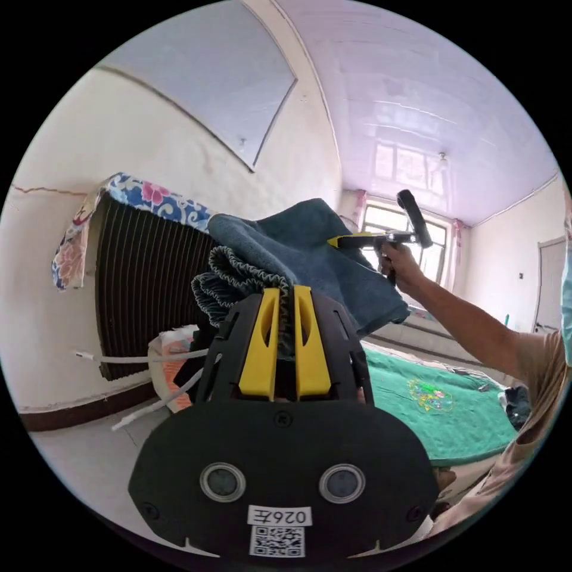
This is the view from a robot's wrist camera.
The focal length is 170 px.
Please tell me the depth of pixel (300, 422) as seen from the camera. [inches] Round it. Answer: approximately 2 in
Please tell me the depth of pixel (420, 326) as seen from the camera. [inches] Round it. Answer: approximately 66 in
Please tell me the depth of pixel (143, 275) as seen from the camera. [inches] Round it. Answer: approximately 20 in
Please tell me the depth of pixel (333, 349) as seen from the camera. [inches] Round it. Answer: approximately 3 in
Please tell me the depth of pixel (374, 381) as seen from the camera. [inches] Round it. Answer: approximately 28 in
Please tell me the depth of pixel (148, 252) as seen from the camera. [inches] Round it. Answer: approximately 20 in
